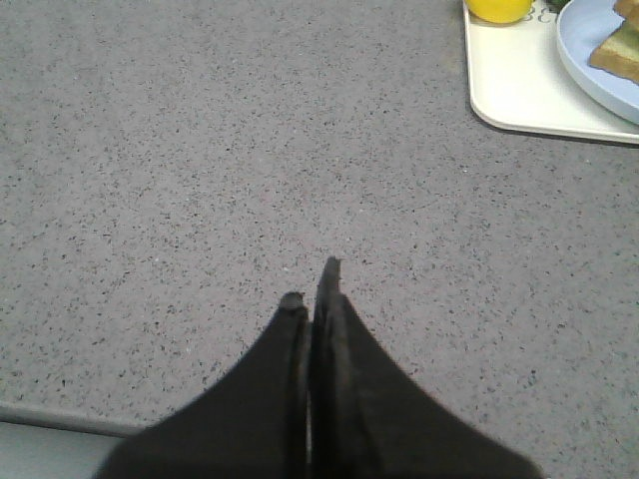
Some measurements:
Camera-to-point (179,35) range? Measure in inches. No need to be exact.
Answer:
around 20 inches
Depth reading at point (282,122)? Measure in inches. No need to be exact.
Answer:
around 17 inches
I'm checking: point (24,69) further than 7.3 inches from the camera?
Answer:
yes
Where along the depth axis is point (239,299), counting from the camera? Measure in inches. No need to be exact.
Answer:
around 13 inches
